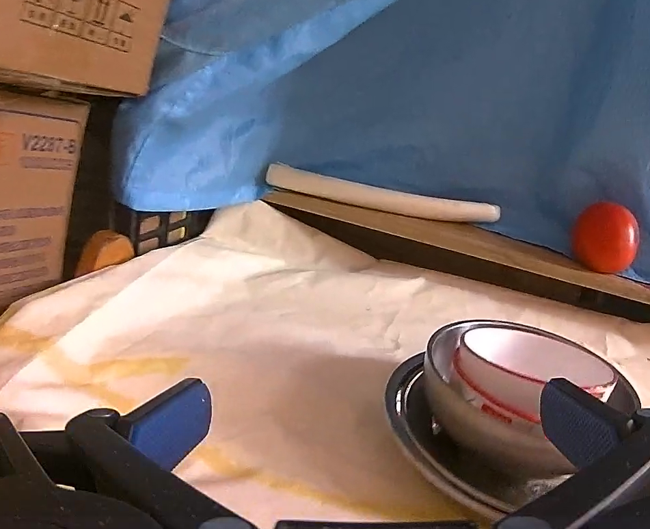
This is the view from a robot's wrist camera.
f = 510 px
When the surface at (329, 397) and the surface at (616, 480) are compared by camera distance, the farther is the surface at (329, 397).
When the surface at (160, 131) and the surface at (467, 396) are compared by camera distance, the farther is the surface at (160, 131).
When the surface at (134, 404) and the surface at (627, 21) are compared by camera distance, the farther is the surface at (627, 21).
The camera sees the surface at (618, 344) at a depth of 17.5 inches.
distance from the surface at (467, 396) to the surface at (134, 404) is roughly 6.6 inches
